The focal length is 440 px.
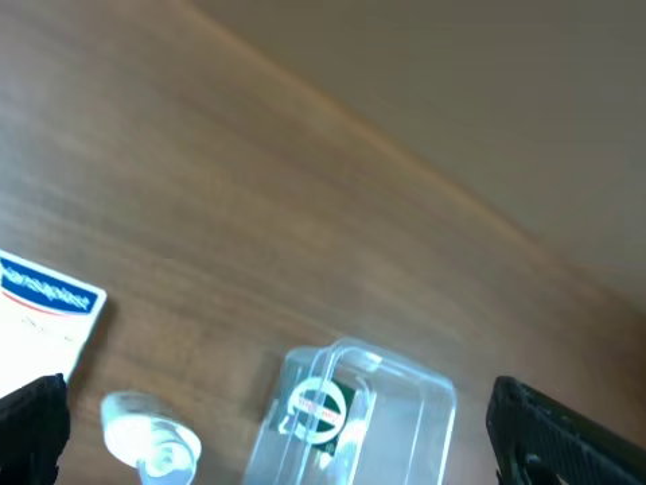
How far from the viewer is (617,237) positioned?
571 millimetres

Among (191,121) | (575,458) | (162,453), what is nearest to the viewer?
(575,458)

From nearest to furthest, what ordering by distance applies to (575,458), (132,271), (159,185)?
(575,458)
(132,271)
(159,185)

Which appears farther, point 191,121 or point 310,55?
point 310,55

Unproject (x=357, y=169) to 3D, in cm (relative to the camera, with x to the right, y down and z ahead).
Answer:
(3.7, -8.3, 50.3)

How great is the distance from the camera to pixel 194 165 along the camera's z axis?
16.08 inches

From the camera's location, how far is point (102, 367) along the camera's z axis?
0.340m

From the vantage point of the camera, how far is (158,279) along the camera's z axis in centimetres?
37.4

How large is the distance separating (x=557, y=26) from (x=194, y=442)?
0.395 meters

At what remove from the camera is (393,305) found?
0.496 meters

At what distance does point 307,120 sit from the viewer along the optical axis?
48.2cm

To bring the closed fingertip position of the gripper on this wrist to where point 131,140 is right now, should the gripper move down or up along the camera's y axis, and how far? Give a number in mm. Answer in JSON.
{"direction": "up", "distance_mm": 127}

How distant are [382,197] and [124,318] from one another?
0.308 m

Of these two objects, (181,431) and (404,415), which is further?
(404,415)

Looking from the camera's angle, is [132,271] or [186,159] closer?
[132,271]

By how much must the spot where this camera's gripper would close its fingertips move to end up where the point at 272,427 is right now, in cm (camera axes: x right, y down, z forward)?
(-3.6, 13.2, 29.2)

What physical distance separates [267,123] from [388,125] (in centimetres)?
14.7

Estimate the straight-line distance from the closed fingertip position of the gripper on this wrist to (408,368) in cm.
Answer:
29.2

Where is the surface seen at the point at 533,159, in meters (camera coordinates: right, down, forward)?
(0.225, -0.089, 0.493)

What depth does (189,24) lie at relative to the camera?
1.412ft

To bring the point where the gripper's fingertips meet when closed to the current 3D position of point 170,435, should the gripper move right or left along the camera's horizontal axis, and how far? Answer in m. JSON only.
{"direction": "left", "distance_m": 0.078}

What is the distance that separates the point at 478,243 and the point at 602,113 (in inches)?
8.24

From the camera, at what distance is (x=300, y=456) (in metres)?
0.387

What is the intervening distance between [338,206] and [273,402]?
0.212 m

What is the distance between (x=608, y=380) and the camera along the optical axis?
0.663 metres

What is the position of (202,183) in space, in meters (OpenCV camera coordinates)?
(-0.116, -0.056, 0.409)

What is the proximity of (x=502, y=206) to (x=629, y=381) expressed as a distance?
34.8 cm
